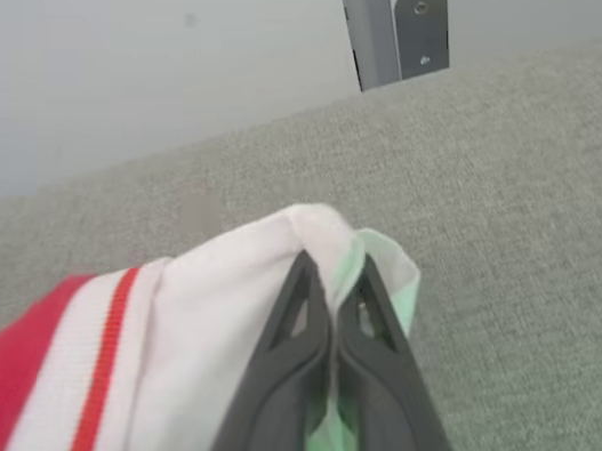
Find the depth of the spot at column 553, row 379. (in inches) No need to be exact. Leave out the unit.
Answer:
7
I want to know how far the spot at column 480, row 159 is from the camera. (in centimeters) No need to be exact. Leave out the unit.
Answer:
23
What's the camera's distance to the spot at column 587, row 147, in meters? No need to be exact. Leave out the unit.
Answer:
0.22
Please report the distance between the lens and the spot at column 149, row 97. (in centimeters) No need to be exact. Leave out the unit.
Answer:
41
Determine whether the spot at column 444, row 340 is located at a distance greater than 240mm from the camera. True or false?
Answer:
false
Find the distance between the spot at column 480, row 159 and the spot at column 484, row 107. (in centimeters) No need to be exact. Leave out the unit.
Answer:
3
